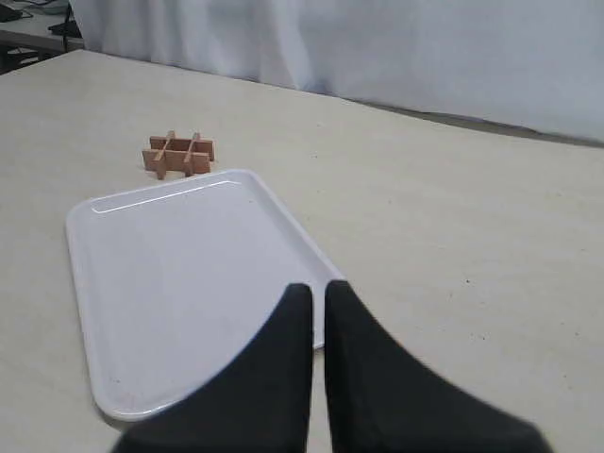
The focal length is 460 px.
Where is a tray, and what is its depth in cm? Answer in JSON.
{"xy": [183, 264], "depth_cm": 40.6}
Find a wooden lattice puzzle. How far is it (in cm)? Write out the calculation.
Pixel: (190, 156)
Edges: (142, 157), (214, 149)
Apparent span = √((214 - 142)² + (157 - 149)²) = 72 px
True span ≈ 8.2 cm
Distance = focal length × true span / apparent span = 460 × 8.2 / 72 = 52.4 cm
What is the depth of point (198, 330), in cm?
34.6
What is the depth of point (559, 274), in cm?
41.2
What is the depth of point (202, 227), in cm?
45.0
